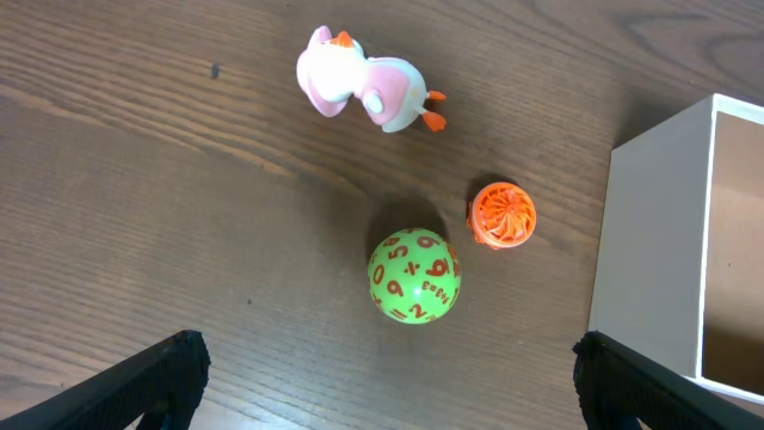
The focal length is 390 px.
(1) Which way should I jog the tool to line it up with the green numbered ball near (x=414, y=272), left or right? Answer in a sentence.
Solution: To center on the green numbered ball near (x=414, y=272), the arm must translate right.
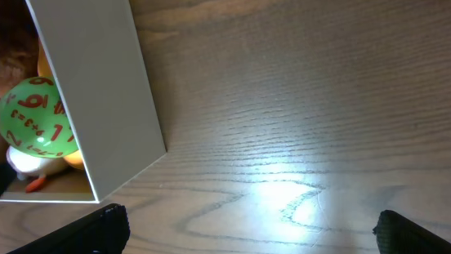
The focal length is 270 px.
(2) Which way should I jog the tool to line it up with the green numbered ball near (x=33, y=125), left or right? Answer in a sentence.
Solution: To center on the green numbered ball near (x=33, y=125), the arm must translate left.
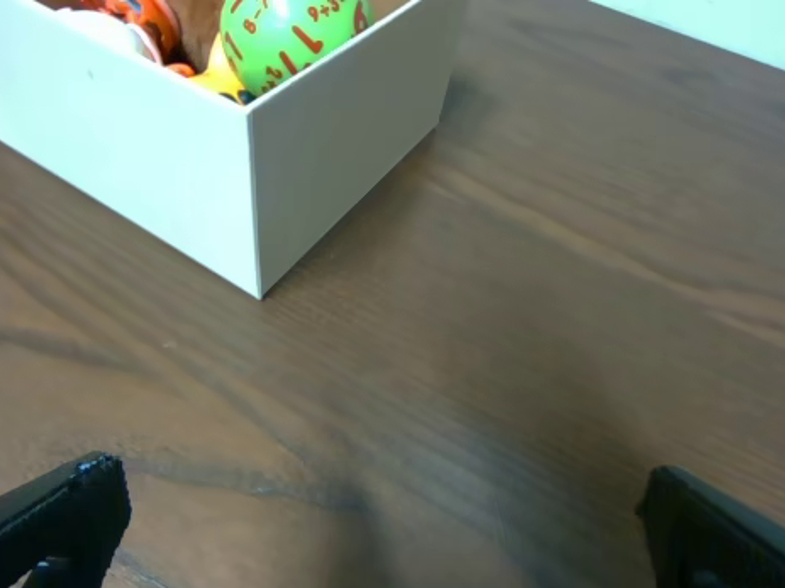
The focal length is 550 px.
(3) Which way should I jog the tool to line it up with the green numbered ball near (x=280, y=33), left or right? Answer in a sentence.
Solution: To center on the green numbered ball near (x=280, y=33), the arm must translate left.
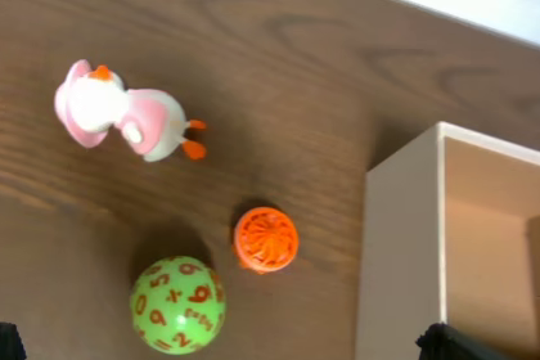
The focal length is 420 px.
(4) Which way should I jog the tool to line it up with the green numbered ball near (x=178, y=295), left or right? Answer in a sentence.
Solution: To center on the green numbered ball near (x=178, y=295), the arm must translate left.
